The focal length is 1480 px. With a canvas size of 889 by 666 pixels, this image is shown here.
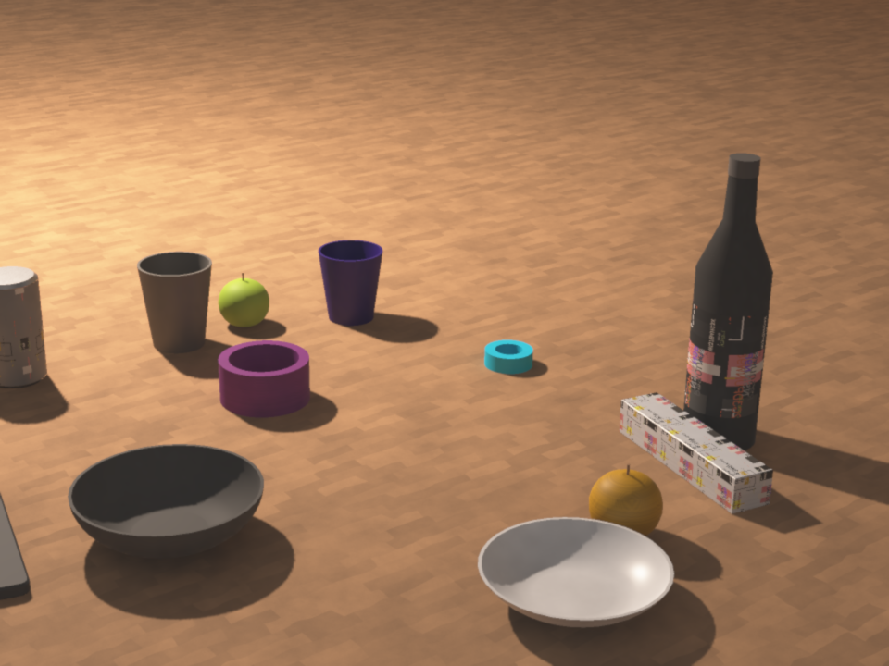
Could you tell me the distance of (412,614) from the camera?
123.0 centimetres

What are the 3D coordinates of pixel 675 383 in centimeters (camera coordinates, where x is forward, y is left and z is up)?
(167.1, -26.0, -5.7)

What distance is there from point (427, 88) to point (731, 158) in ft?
5.364

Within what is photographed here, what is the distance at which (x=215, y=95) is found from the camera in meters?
2.912

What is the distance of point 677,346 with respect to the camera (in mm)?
1770

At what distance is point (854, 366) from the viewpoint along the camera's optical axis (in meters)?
1.722

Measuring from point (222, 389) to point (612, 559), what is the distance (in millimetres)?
501

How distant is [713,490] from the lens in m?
1.414

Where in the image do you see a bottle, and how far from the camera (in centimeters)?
[731, 314], 145.4 centimeters

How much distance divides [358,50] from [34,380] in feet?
6.075

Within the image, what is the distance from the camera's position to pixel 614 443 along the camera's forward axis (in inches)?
60.17

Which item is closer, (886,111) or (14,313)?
(14,313)

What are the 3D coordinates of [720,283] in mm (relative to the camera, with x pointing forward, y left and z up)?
(1446, -270, 48)

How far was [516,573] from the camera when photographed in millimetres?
1278

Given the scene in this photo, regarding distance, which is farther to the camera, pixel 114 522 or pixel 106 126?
pixel 106 126

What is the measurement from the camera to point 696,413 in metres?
1.509

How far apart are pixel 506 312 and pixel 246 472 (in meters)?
0.575

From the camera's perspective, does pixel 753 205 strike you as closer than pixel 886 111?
Yes
